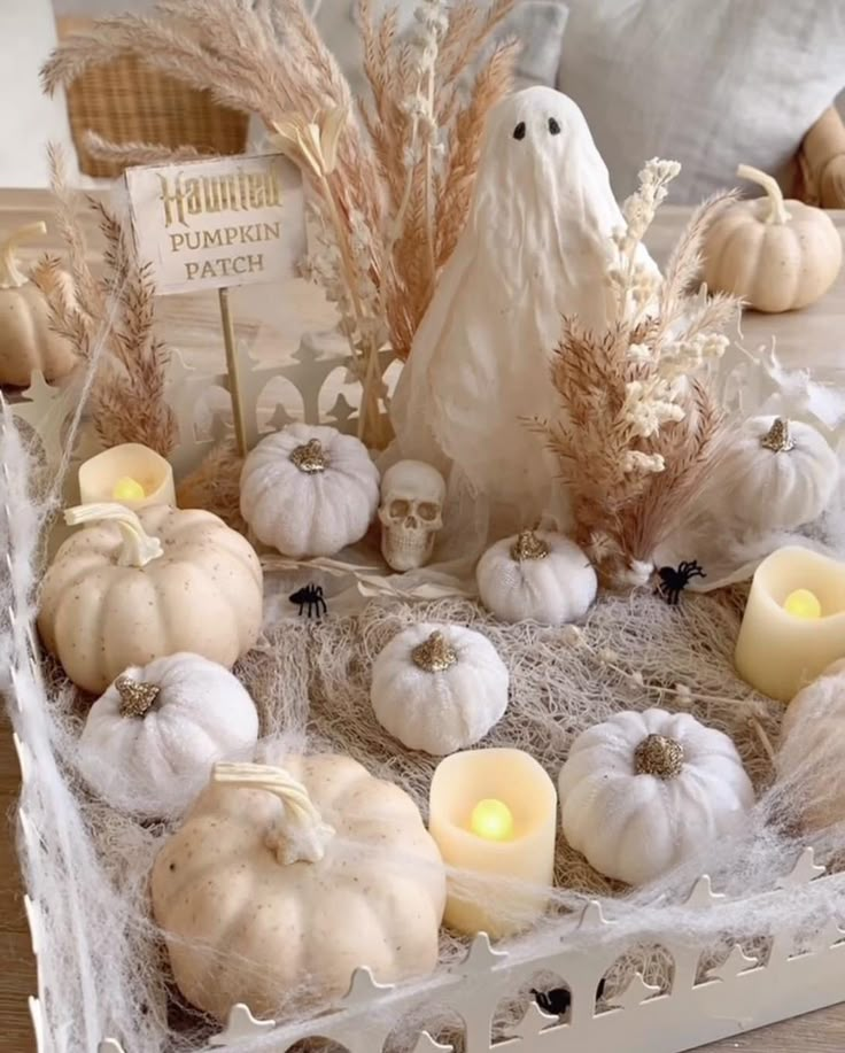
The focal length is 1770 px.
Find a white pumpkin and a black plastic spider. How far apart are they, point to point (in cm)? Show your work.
White pumpkin: at (296, 885), depth ~ 62.9 cm
Black plastic spider: at (559, 999), depth ~ 66.4 cm
Offset across the image ~ 10.8 cm
Depth offset = 66.4 - 62.9 = 3.5 cm
Total distance = sqrt(offset across the image**2 + depth offset**2) = sqrt(10.8**2 + 3.5**2) = 11.4 cm
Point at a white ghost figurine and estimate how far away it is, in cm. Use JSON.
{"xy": [510, 311], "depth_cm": 80.1}
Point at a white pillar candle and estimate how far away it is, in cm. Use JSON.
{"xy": [495, 837], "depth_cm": 67.8}
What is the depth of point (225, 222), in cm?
82.1
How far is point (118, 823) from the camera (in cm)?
69.8
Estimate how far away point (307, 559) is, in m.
0.848
